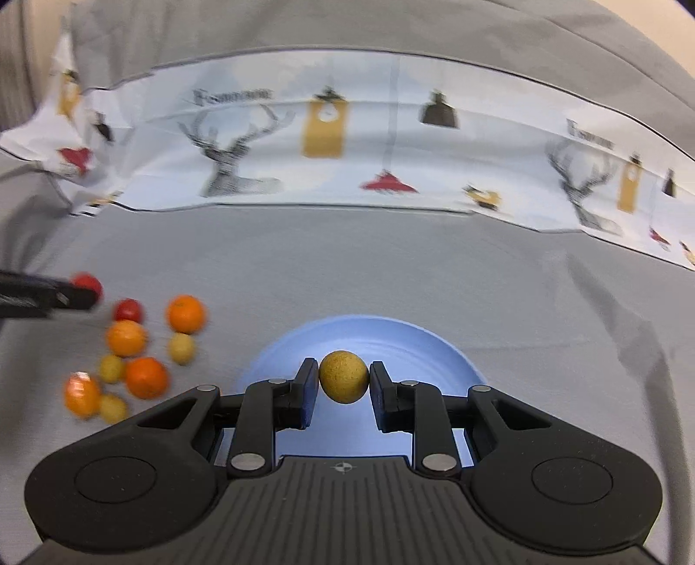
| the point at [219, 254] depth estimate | 35.3 cm |
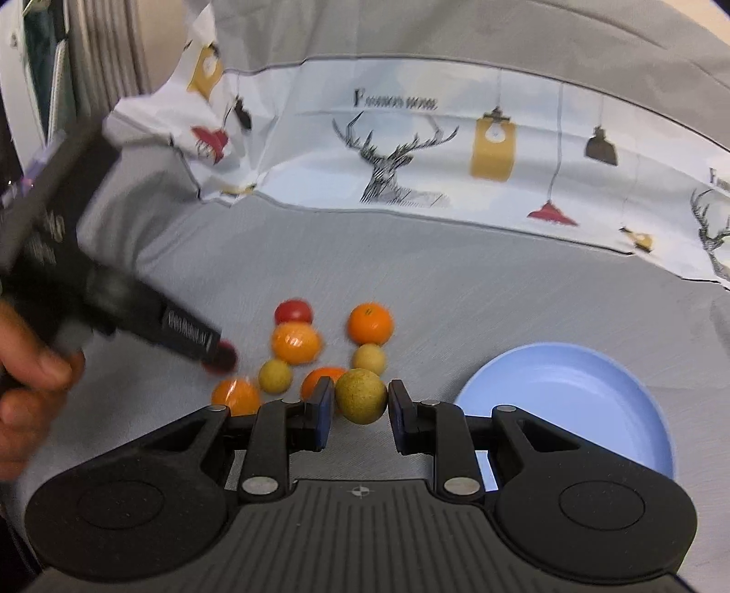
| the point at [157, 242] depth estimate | 39.6 cm |
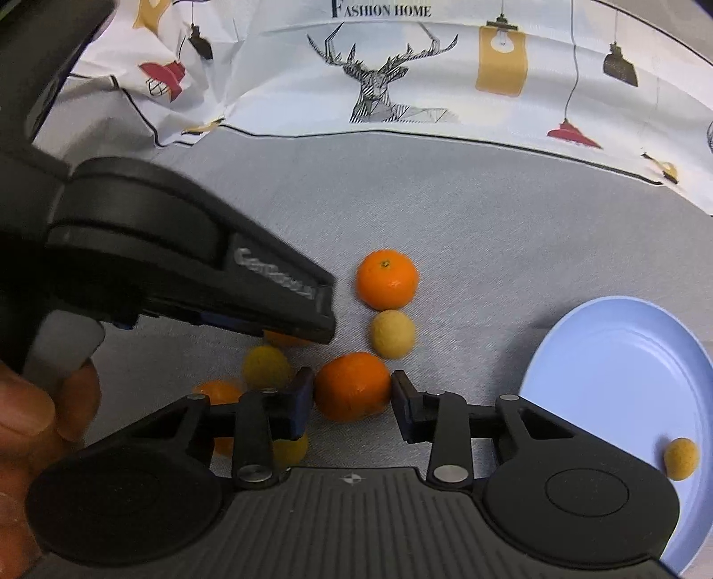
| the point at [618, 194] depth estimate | 25.4 cm |
